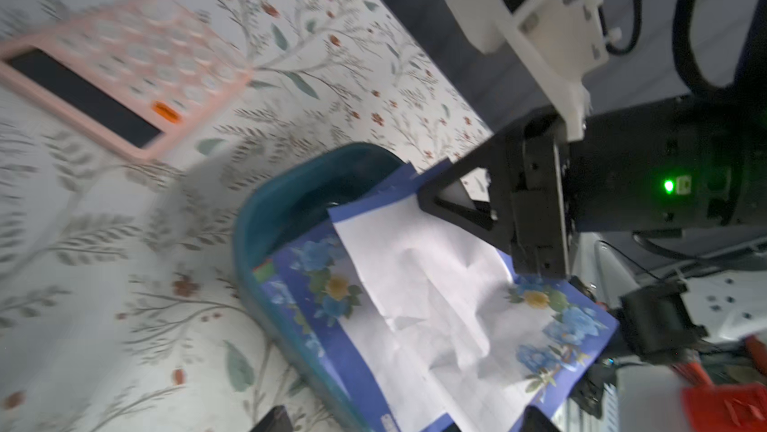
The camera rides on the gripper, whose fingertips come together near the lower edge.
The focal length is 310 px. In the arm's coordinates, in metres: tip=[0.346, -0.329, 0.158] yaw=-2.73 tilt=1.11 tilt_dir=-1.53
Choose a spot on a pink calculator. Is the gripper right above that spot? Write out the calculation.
Pink calculator: at (133, 71)
Going straight down, the gripper lands at: (272, 427)
Gap right in the image ≈ -0.138 m
Gap up in the image ≈ 0.197 m
Image right, in the arm's axes = (cos(yaw), sin(yaw)) = (cos(-2.73), sin(-2.73)) = (-0.916, -0.400)
Image up, in the arm's axes = (-sin(yaw), cos(yaw)) = (0.400, -0.916)
Move = gap right * image right + gap up * image up = -0.138 * (-0.916, -0.400) + 0.197 * (0.400, -0.916) = (0.205, -0.125) m
Target = tip + move = (0.346, -0.329) + (0.205, -0.125) = (0.551, -0.454) m
Distance to move = sqrt(0.205^2 + (-0.125)^2) = 0.240 m
Lined up (within 0.02 m)? 0.240 >= 0.02, so no
